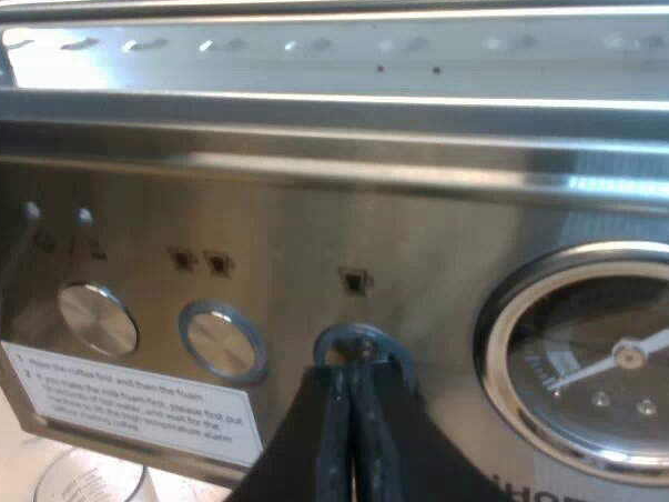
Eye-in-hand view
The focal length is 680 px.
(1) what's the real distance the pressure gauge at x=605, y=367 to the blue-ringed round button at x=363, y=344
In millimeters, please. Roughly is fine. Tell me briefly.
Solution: Looks like 40 mm.
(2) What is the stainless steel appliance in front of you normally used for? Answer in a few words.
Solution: Making espresso coffee
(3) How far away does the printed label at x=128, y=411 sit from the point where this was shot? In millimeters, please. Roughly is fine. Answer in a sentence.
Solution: The printed label at x=128, y=411 sits about 159 mm away.
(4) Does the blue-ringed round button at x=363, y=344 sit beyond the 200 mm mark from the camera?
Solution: no
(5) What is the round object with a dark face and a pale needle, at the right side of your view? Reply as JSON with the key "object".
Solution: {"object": "pressure gauge"}
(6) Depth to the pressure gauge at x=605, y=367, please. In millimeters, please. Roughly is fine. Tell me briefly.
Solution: Around 107 mm.
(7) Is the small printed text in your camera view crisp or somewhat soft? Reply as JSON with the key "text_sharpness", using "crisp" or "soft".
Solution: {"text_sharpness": "soft"}
